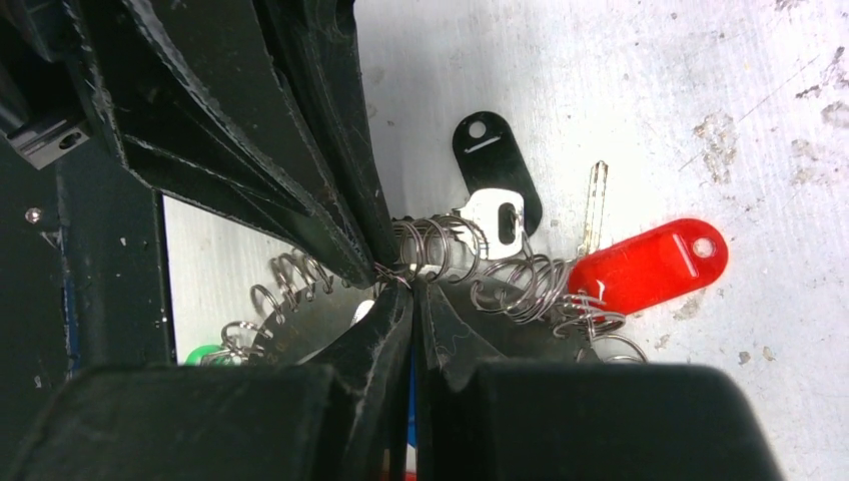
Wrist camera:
> How long do you think the red key located at [662, 265] is, in millimetres? Leave out the unit.
45
> Before I do anything, I need to know how wide the red key located at [662, 265] is. In millimetres, please. Leave out the unit.
22
> What distance is the red key located at [662, 265] from the camera at, in millimetres? Leave out the unit.
135
